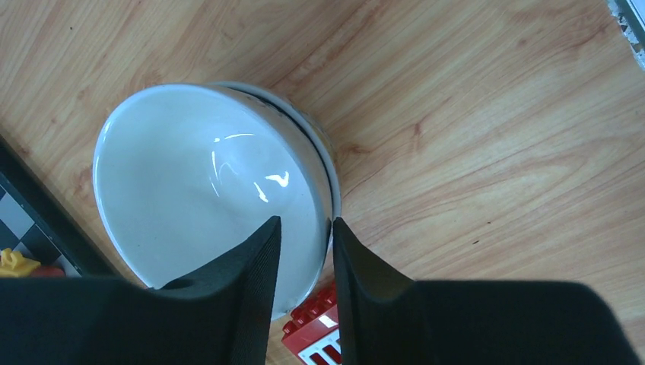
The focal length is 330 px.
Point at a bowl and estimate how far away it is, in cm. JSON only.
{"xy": [209, 165], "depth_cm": 18.7}
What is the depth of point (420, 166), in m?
0.201
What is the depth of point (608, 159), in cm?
17.1
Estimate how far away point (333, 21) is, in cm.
18.9
